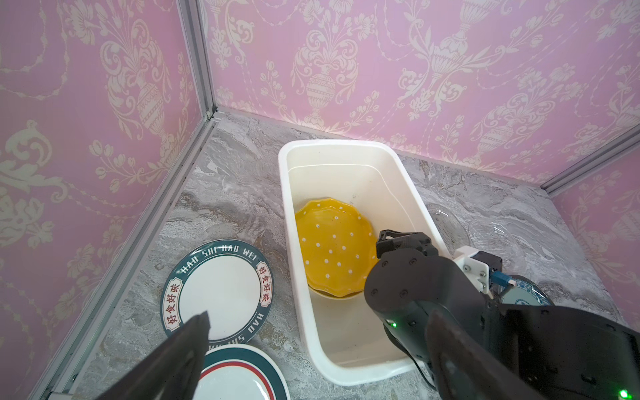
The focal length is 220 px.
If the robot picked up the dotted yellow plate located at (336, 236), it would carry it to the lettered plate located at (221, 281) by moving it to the left in the frame.
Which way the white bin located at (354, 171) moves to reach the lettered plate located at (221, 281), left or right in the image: left.
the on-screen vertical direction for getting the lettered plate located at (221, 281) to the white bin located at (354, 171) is up
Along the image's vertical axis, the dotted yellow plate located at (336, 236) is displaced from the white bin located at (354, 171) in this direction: down.
